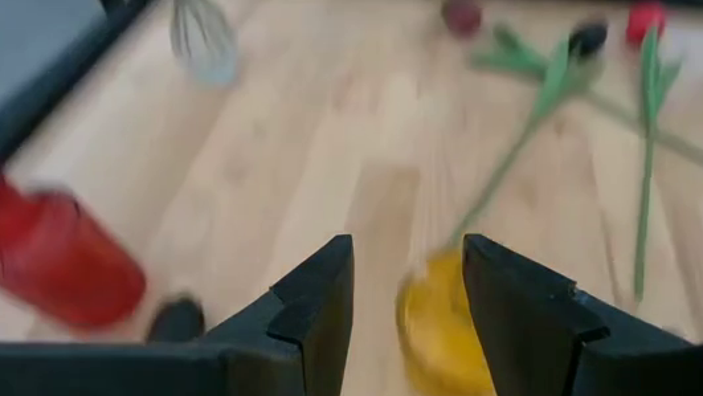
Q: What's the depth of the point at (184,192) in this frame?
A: About 0.352 metres.
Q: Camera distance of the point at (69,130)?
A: About 0.401 metres.
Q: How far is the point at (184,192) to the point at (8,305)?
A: About 0.136 metres.
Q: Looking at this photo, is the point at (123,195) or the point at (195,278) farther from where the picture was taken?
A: The point at (123,195).
